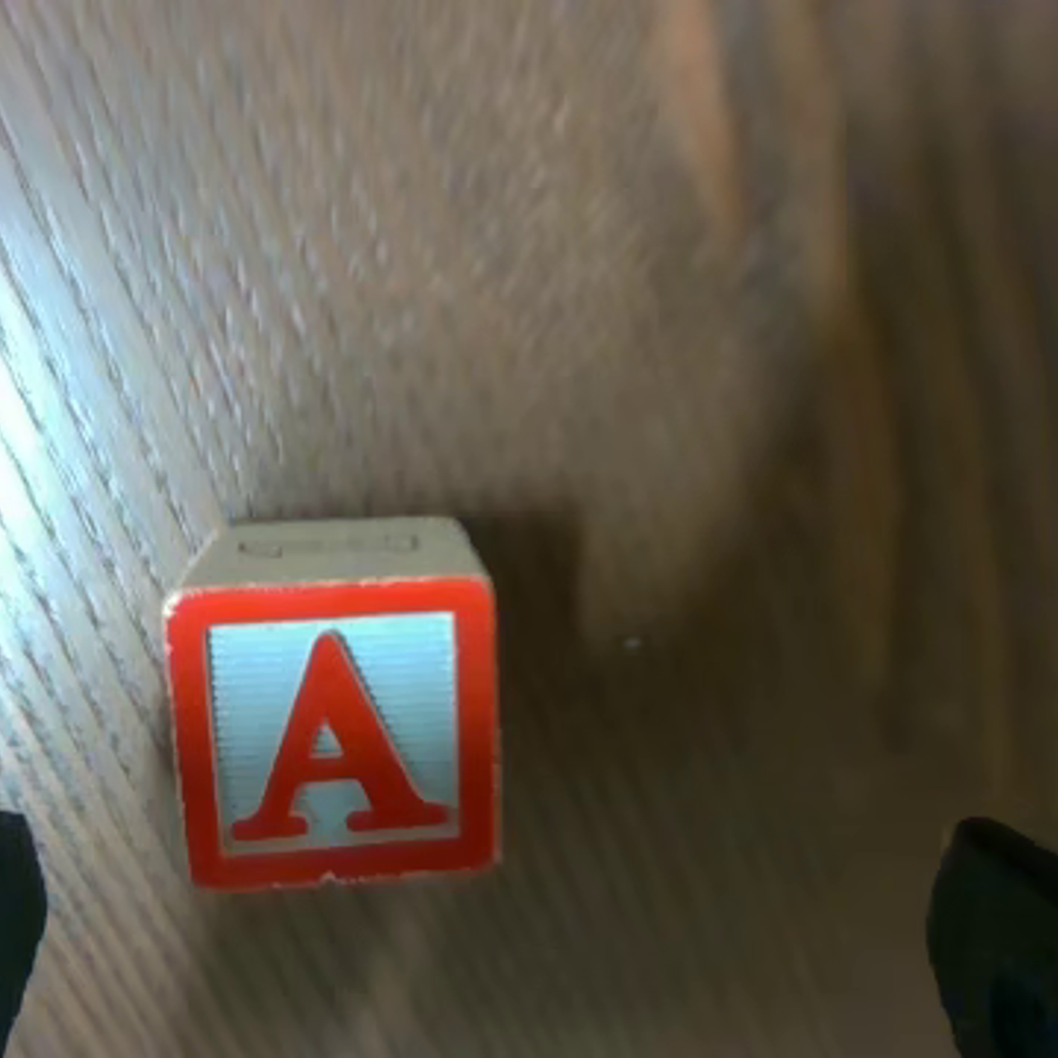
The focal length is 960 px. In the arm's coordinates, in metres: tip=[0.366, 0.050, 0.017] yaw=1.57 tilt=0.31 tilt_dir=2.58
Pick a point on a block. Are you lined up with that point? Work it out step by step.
Block: at (330, 615)
Spot straight below the gripper: (469, 868)
Offset right in the image ~ -0.013 m
Offset up in the image ~ 0.027 m
Image right, in the arm's axes = (cos(yaw), sin(yaw)) = (cos(1.57), sin(1.57)) = (0.001, 1.000)
Image up, in the arm's axes = (-sin(yaw), cos(yaw)) = (-1.000, 0.001)
Move = offset right * image right + offset up * image up = -0.013 * (0.001, 1.000) + 0.027 * (-1.000, 0.001) = (-0.027, -0.013) m
Goal = tip + move = (0.366, 0.050) + (-0.027, -0.013) = (0.339, 0.037) m
Length of the move = sqrt((-0.027)**2 + (-0.013)**2) = 0.030 m
Lined up (within 0.02 m)? 0.030 >= 0.02, so no
